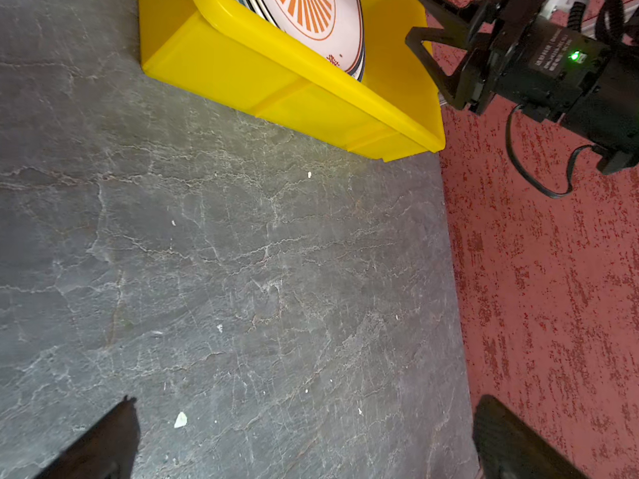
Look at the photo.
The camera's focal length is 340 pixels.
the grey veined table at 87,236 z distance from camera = 7.6 inches
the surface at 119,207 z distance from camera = 8.2 inches
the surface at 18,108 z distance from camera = 6.8 inches
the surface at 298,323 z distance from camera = 12.8 inches
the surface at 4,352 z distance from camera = 6.3 inches
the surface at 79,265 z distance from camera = 7.4 inches
